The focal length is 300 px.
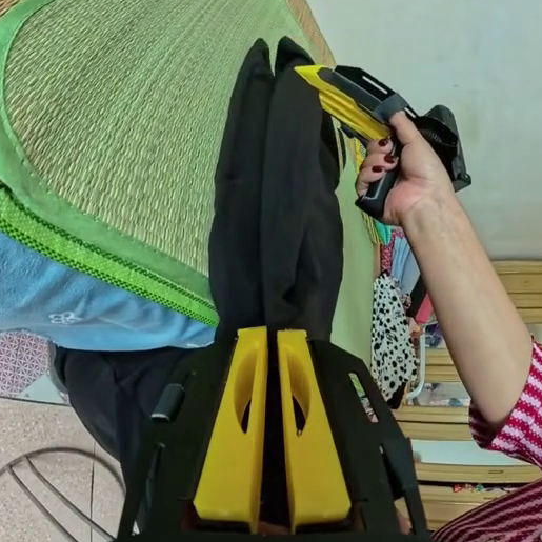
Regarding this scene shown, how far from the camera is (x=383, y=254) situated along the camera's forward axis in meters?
1.39

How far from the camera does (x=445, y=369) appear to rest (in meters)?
1.51

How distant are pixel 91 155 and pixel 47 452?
27.03 inches

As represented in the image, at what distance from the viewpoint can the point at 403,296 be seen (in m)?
1.27

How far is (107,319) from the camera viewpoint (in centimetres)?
18.8

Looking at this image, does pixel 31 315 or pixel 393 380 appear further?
pixel 393 380

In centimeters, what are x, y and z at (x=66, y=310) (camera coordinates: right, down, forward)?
(-12.4, 1.8, 15.5)

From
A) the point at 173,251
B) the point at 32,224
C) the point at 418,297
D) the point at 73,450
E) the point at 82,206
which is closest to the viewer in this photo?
the point at 32,224

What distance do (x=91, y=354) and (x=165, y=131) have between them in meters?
0.27

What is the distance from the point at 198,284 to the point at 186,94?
161 mm

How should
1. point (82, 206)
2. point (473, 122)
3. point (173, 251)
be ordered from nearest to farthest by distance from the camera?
point (82, 206)
point (173, 251)
point (473, 122)

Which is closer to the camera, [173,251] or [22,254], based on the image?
[22,254]

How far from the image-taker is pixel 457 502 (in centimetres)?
107.9

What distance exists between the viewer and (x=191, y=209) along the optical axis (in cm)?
20.6

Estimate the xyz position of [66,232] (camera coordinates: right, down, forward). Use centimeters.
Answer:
(-9.6, -2.3, 12.3)

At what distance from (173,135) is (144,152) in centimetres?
3.7

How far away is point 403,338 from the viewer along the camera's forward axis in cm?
114.4

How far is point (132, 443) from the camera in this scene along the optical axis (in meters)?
0.22

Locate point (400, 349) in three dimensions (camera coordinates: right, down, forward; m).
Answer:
(0.534, 0.303, 1.110)

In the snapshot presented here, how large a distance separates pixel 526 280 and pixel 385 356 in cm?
130.1

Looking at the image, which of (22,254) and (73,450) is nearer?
(22,254)

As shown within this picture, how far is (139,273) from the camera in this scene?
156 mm

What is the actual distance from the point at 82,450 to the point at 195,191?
0.70 m
